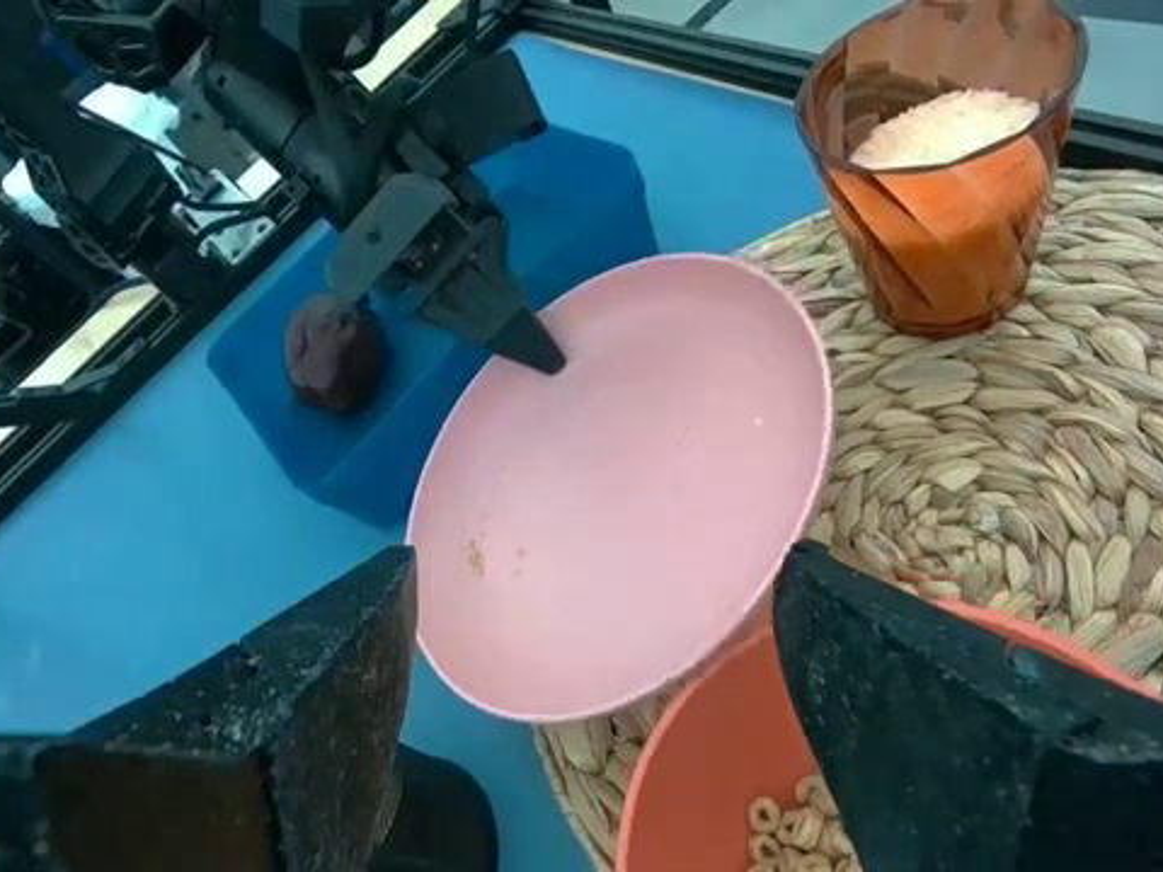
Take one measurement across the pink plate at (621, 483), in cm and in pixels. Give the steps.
Real span: about 18.9 cm
Opposite edges: (487, 708), (749, 266)
Span in the image = sqrt((749 - 487)^2 + (708 - 266)^2) = 514 px
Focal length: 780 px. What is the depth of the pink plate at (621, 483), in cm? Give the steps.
Distance = focal length * real span / span in the image = 780 * 18.9 / 514 = 28.7 cm
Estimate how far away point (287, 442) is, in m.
0.497
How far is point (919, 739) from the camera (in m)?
0.072
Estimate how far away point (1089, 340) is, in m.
0.306
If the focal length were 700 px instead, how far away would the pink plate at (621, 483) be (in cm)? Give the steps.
Distance = focal length * real span / span in the image = 700 * 18.9 / 514 = 25.7 cm
